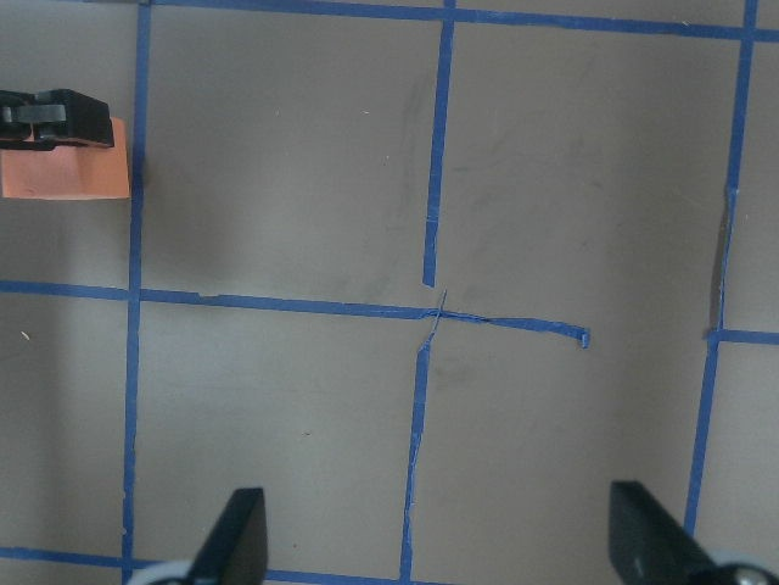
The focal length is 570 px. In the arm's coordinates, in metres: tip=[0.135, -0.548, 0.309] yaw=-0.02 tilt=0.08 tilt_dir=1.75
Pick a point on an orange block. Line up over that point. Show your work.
Orange block: pixel (66, 171)
Going straight down, the gripper lands at: (416, 352)
Error right in the picture ≈ -0.241 m
Error up in the picture ≈ 0.142 m
Picture right, in the arm's axes = (cos(yaw), sin(yaw)) = (cos(-0.02), sin(-0.02)) = (1.000, -0.020)
Picture up, in the arm's axes = (-sin(yaw), cos(yaw)) = (0.020, 1.000)
Move = error right × picture right + error up × picture up = -0.241 × (1.000, -0.020) + 0.142 × (0.020, 1.000) = (-0.238, 0.147) m
Goal = tip + move = (0.135, -0.548) + (-0.238, 0.147) = (-0.103, -0.401) m
Distance to move = √((-0.238)² + 0.147²) = 0.280 m
Lined up before the move (within 0.02 m)? 0.280 ≥ 0.02, so no
